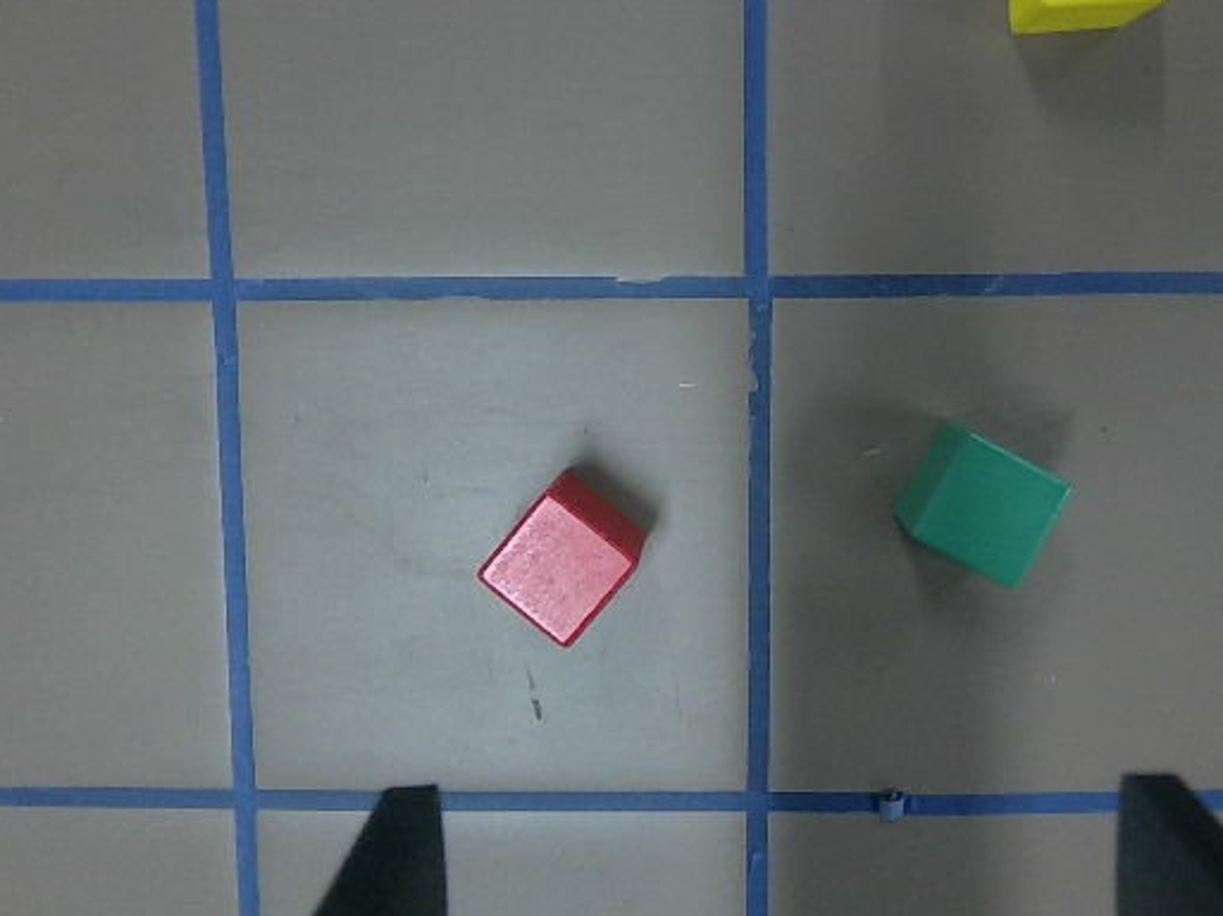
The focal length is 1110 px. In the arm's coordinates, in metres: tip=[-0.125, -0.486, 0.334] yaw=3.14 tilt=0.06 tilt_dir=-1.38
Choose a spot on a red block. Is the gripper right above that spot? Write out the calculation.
Red block: pixel (575, 547)
Spot straight below the gripper: (728, 490)
Gap right in the image ≈ -0.063 m
Gap up in the image ≈ -0.015 m
Image right, in the arm's axes = (cos(yaw), sin(yaw)) = (cos(3.14), sin(3.14)) = (-1.000, 0.002)
Image up, in the arm's axes = (-sin(yaw), cos(yaw)) = (-0.002, -1.000)
Move = gap right × image right + gap up × image up = -0.063 × (-1.000, 0.002) + (-0.015) × (-0.002, -1.000) = (0.063, 0.015) m
Target = tip + move = (-0.125, -0.486) + (0.063, 0.015) = (-0.062, -0.471) m
Length of the move = √(0.063² + 0.015²) = 0.065 m
Lined up (within 0.02 m)? 0.065 ≥ 0.02, so no
